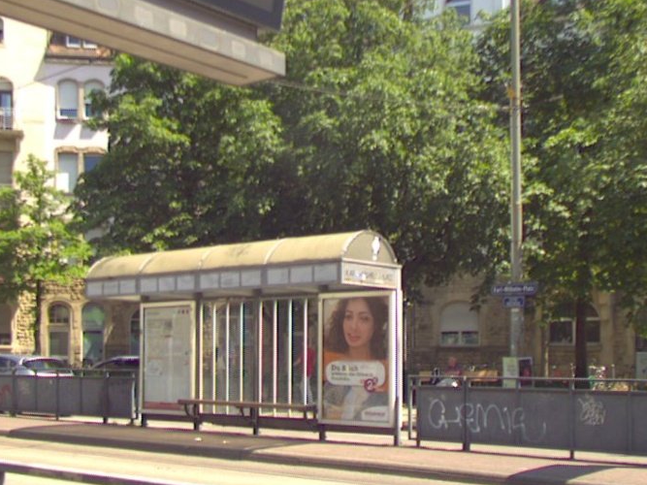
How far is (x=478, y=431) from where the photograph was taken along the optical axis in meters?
12.7

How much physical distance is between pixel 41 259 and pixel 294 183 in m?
16.9

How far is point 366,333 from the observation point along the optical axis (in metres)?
13.8

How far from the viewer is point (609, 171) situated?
19.2 meters

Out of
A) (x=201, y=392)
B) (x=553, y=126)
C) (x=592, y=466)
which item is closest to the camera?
(x=592, y=466)

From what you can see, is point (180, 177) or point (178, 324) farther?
point (180, 177)

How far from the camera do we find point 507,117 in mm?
27375

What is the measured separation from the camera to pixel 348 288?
14112mm

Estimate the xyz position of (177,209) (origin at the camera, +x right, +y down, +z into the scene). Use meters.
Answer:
(-4.38, -0.96, 28.74)

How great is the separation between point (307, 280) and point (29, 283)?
1227 inches

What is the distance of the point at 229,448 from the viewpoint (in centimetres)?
1322

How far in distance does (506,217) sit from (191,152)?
1089cm

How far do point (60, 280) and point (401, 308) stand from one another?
2901 centimetres

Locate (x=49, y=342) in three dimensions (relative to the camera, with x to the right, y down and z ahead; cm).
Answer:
(-1289, 456, 4439)

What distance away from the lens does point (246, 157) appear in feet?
86.3

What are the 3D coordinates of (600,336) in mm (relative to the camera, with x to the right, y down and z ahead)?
(12870, 4328, 46664)

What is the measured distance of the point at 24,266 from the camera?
44280mm

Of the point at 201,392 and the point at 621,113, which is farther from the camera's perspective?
the point at 621,113

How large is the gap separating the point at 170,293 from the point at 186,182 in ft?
56.6

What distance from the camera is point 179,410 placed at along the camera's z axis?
1579 cm

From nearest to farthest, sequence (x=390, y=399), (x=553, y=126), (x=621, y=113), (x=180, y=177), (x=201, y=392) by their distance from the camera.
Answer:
(x=390, y=399) → (x=201, y=392) → (x=621, y=113) → (x=553, y=126) → (x=180, y=177)

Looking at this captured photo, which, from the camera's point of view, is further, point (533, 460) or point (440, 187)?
point (440, 187)

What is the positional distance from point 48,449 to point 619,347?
31.3 metres
